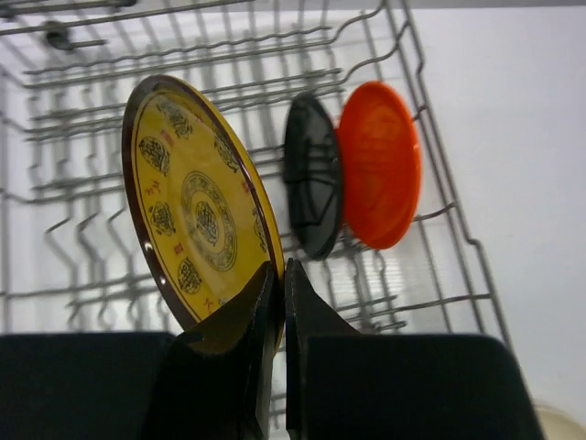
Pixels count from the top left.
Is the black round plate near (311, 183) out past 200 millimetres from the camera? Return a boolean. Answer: true
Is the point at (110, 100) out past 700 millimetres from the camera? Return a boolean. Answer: false
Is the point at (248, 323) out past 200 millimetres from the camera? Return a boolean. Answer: false
